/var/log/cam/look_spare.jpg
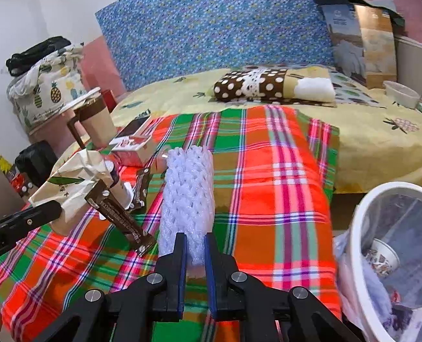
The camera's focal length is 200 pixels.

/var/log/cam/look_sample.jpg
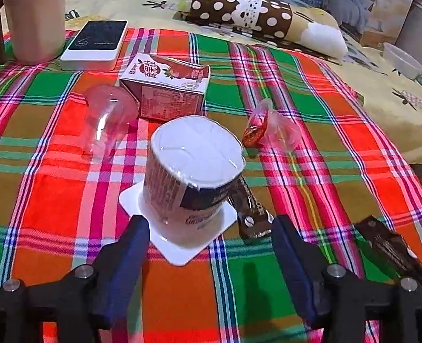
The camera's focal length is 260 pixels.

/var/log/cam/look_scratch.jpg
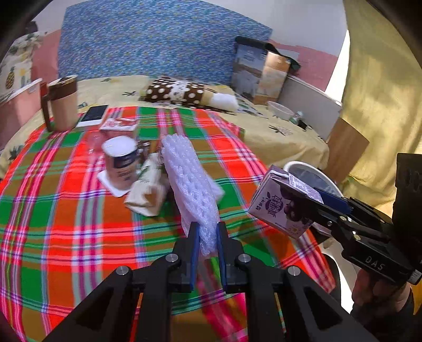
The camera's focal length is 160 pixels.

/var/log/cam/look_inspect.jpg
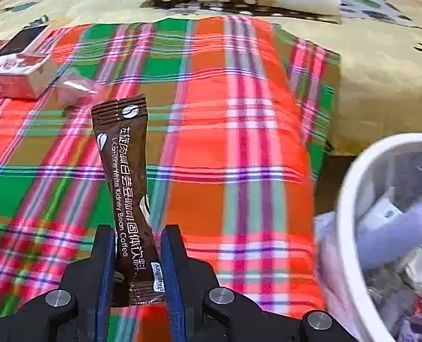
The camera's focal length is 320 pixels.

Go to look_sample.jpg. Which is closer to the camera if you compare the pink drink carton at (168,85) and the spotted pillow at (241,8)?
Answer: the pink drink carton
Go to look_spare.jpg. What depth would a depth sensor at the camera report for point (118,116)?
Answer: 975 mm
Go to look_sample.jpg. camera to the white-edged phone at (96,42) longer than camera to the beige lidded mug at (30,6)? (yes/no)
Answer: yes
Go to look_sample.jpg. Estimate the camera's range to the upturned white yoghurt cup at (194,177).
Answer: 117 mm
